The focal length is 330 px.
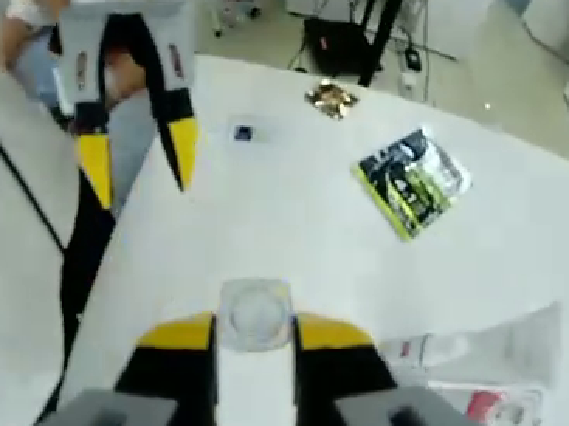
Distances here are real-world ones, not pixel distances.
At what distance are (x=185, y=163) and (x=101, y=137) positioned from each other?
5.8cm

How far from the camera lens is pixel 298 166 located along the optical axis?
0.39 m

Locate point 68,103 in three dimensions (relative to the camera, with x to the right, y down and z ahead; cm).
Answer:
(-12.8, -6.2, 15.4)

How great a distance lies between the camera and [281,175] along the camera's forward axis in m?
0.38

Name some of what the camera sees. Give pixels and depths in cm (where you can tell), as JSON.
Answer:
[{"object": "wrapper", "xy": [332, 99], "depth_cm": 43.8}, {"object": "clear cap", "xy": [258, 312]}, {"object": "sachet", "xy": [413, 180], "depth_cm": 39.8}]

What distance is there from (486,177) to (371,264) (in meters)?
0.25

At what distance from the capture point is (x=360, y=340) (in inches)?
3.51

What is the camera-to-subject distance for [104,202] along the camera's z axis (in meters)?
0.18

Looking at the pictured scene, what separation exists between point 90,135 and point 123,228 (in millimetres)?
184

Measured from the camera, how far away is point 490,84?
171.1cm

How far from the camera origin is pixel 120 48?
0.20m

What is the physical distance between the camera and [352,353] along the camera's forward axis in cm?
8.3

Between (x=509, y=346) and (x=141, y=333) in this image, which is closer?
(x=509, y=346)

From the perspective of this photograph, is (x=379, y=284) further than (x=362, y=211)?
No

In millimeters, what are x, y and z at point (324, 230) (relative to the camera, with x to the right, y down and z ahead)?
(45, 19, 358)

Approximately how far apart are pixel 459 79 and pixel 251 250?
75.45 inches

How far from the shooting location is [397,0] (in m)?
0.57

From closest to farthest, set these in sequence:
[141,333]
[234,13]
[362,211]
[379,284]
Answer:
[141,333] → [379,284] → [362,211] → [234,13]
